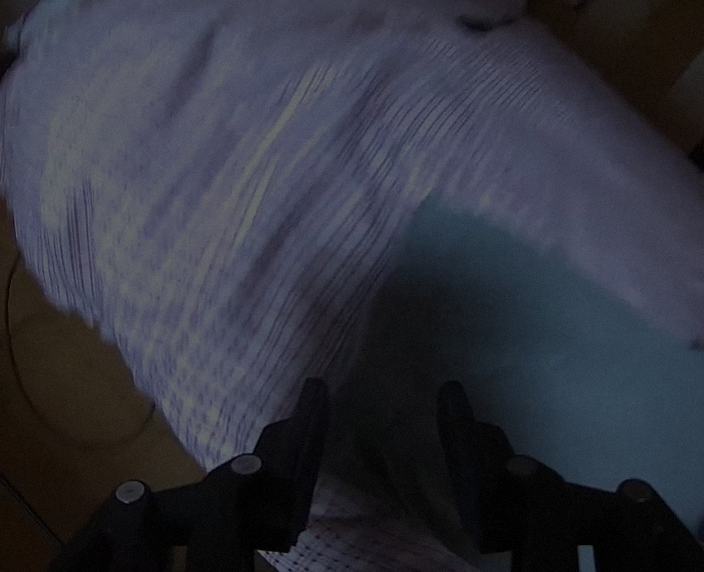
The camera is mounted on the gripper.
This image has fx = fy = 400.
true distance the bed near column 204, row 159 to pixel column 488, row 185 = 6.9 inches
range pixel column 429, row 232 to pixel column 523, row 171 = 4.4 inches
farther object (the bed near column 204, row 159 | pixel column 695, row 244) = Pixel column 695, row 244
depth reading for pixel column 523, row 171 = 10.4 inches
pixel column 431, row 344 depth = 7.1 inches
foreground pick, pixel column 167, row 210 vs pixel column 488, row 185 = Pixel column 167, row 210
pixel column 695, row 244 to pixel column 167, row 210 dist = 25.7 inches
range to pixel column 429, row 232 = 8.4 inches
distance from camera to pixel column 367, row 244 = 7.8 inches
